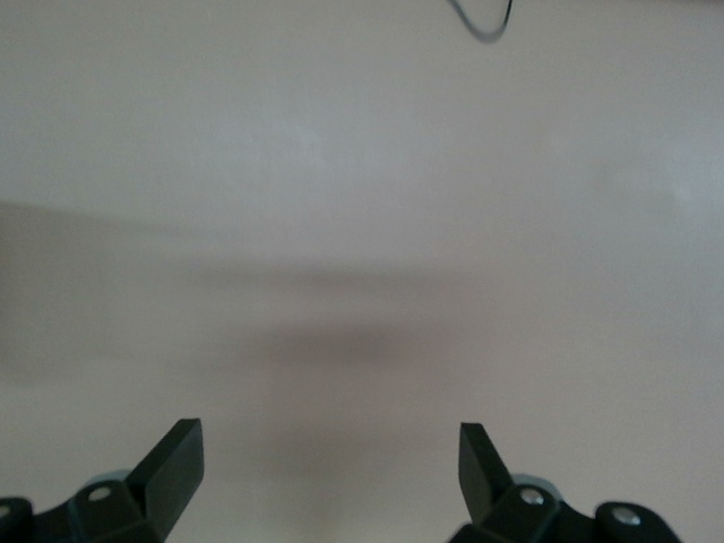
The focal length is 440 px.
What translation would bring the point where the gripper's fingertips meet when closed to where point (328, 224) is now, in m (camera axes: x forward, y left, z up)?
(0.377, 0.034, 0.120)

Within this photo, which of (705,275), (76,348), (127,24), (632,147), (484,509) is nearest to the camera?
(484,509)

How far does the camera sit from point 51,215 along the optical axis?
502mm

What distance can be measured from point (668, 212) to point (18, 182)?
0.81m

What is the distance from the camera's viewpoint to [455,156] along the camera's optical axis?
0.55 metres

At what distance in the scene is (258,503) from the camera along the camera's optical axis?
589 mm

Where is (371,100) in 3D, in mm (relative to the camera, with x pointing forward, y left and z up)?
(524, -8, 208)

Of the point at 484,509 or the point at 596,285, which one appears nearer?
the point at 484,509

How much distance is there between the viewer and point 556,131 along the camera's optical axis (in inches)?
21.91

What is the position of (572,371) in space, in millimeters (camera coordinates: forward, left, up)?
(615, -294, -139)

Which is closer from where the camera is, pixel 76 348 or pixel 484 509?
pixel 484 509

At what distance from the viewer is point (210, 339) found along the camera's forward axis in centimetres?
54.6

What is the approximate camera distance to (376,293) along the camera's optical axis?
1.844 ft

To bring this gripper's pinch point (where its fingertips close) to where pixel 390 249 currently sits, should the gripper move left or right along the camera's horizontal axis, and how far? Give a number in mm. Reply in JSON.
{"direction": "right", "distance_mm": 44}

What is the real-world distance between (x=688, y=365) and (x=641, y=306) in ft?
0.41

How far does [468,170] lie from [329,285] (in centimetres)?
22.8

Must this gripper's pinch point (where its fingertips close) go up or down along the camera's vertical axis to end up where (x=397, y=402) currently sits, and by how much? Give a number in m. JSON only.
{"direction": "down", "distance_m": 0.114}

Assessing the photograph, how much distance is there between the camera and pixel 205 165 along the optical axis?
0.51 metres

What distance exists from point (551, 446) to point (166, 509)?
24.82 inches

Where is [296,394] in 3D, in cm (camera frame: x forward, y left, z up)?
(57.1, 8.9, -15.8)

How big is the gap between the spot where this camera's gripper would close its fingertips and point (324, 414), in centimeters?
43.7

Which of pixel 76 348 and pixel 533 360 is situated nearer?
pixel 76 348

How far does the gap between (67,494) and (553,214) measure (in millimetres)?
727

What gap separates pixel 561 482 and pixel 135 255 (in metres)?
0.67

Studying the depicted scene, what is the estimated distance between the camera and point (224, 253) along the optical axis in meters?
0.53

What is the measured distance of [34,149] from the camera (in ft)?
1.60

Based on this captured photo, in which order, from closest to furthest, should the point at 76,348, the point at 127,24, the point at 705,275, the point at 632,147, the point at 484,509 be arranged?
the point at 484,509 < the point at 127,24 < the point at 76,348 < the point at 632,147 < the point at 705,275
